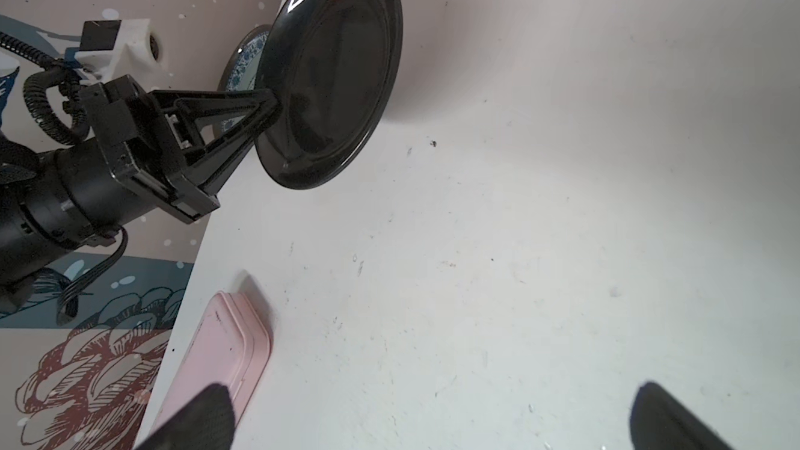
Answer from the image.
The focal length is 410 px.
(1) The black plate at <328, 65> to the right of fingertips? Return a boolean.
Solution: false
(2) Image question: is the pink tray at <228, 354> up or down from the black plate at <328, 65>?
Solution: down
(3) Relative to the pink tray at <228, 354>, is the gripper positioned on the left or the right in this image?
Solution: right
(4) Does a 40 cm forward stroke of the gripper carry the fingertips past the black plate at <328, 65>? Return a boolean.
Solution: true
